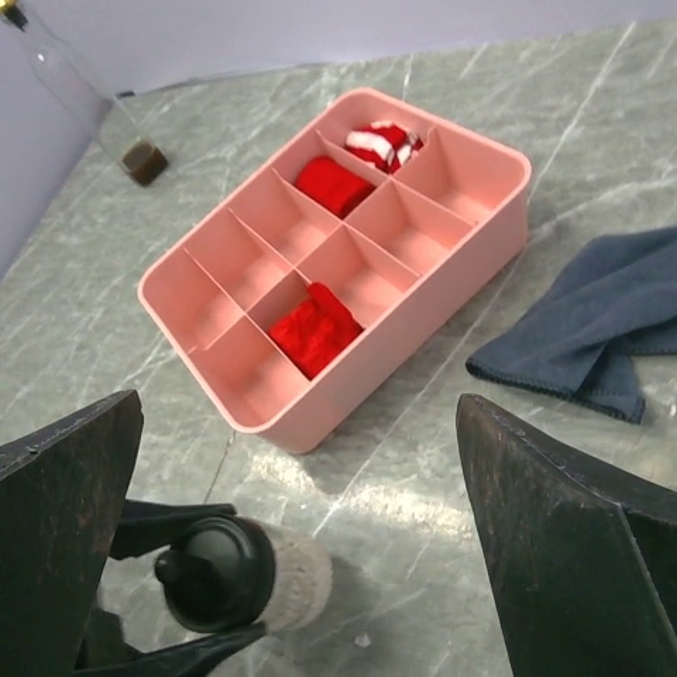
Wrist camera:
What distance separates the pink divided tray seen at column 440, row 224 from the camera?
About 47.9 centimetres.
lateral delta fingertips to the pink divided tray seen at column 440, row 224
11.1 centimetres right.
